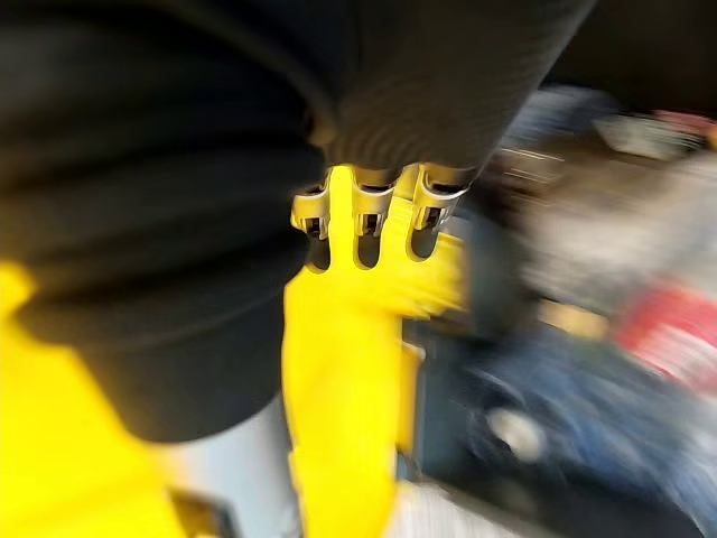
I need to know which is nearer the camera, the point at (17, 427) or the point at (270, 326). The point at (270, 326) is nearer.
